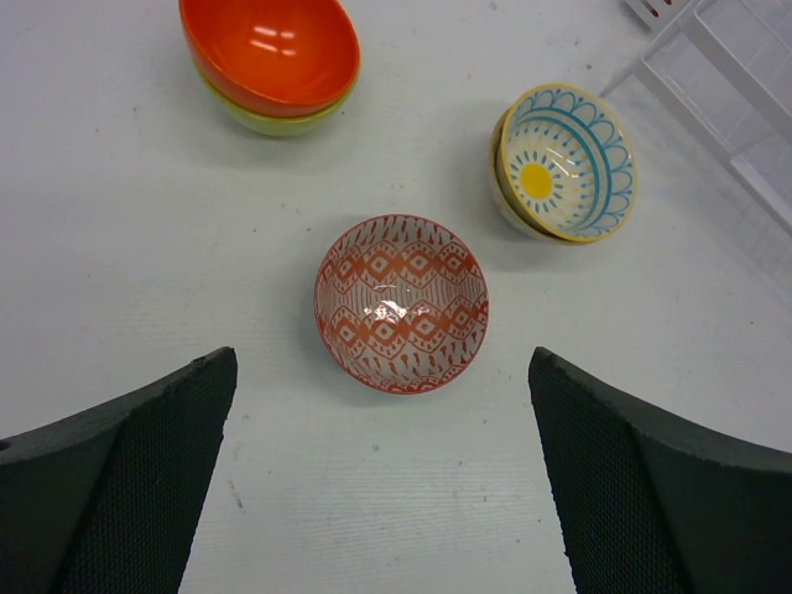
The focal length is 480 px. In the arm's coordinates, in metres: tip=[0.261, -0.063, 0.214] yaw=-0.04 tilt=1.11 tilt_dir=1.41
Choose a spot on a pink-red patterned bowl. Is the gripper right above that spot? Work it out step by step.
Pink-red patterned bowl: at (401, 302)
Where the gripper would land: (318, 404)
Gap right in the picture: about 0.056 m
Gap up in the picture: about 0.073 m
Picture right, in the arm's axes = (cos(yaw), sin(yaw)) = (cos(-0.04), sin(-0.04)) = (0.999, -0.040)
Picture up, in the arm's axes = (-sin(yaw), cos(yaw)) = (0.040, 0.999)
Move = gap right * picture right + gap up * picture up = 0.056 * (0.999, -0.040) + 0.073 * (0.040, 0.999) = (0.059, 0.071) m
New position = tip + move = (0.261, -0.063) + (0.059, 0.071) = (0.320, 0.008) m
Distance to move = sqrt(0.059^2 + 0.071^2) = 0.092 m
Lined up (within 0.02 m)? 0.092 >= 0.02, so no
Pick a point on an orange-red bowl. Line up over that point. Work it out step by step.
Orange-red bowl: at (270, 50)
Where the gripper would land: (318, 404)
Gap right in the picture: about -0.049 m
Gap up in the picture: about 0.241 m
Picture right, in the arm's axes = (cos(yaw), sin(yaw)) = (cos(-0.04), sin(-0.04)) = (0.999, -0.040)
Picture up, in the arm's axes = (-sin(yaw), cos(yaw)) = (0.040, 0.999)
Move = gap right * picture right + gap up * picture up = -0.049 * (0.999, -0.040) + 0.241 * (0.040, 0.999) = (-0.039, 0.243) m
New position = tip + move = (0.261, -0.063) + (-0.039, 0.243) = (0.222, 0.180) m
Distance to move = sqrt((-0.039)^2 + 0.243^2) = 0.246 m
Lined up before moving (within 0.02 m)? 0.246 >= 0.02, so no
